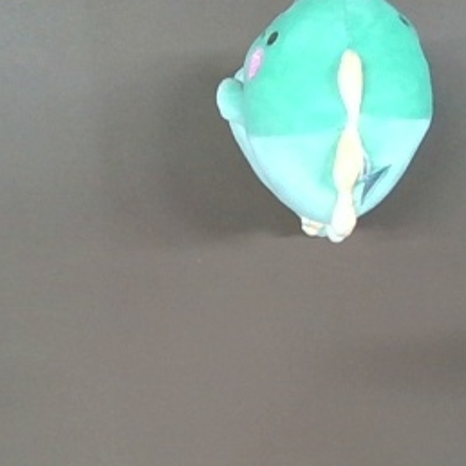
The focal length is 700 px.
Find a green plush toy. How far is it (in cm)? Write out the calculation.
Position in the image: (326, 105)
Opposite edges: (260, 179), (411, 28)
Apparent span = √((411 - 260)² + (179 - 28)²) = 214 px
Actual span ≈ 11.3 cm
Depth = focal length × actual span / apparent span = 700 × 11.3 / 214 = 37.0 cm
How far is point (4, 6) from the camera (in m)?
0.50
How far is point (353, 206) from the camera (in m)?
0.37
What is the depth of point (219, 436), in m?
0.60
